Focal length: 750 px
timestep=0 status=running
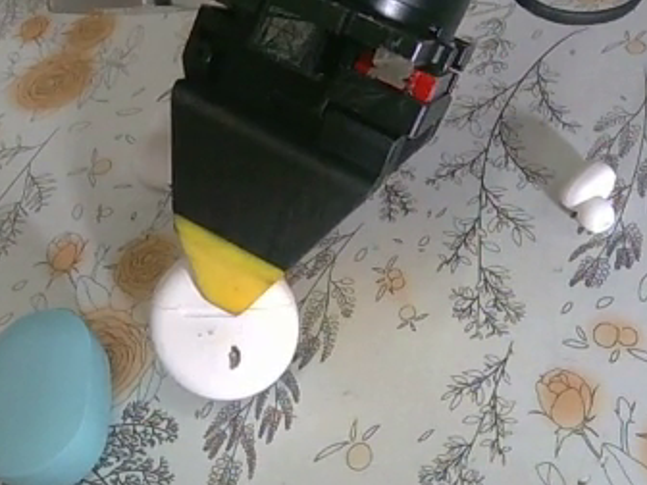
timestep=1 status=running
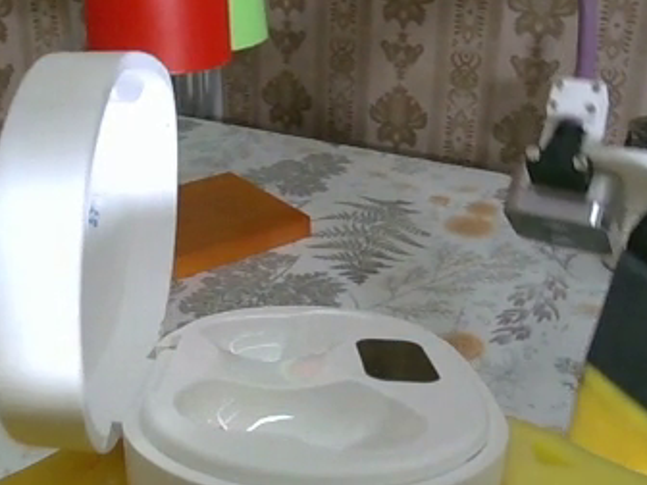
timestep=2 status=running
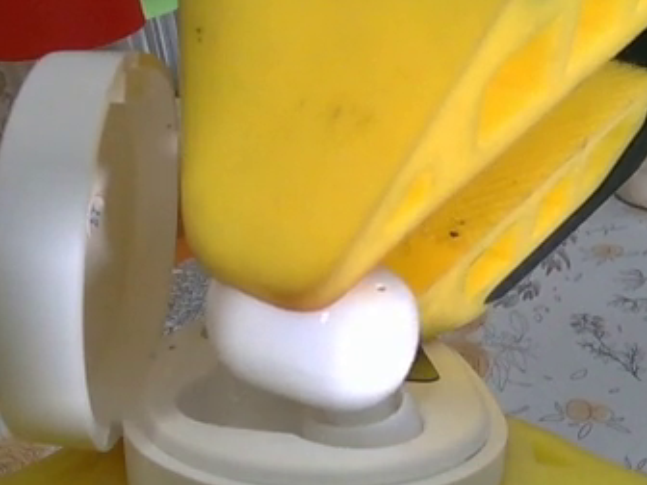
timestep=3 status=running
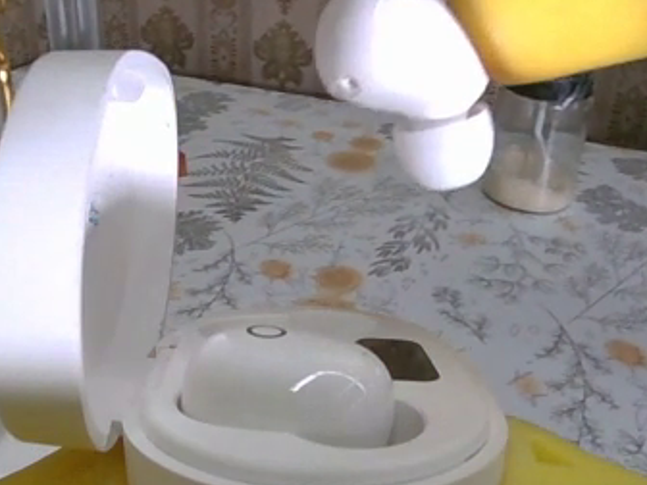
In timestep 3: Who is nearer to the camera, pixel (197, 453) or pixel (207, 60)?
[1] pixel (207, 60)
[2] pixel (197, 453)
[2]
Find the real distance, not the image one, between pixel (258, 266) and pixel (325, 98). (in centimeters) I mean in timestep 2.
1.6 cm
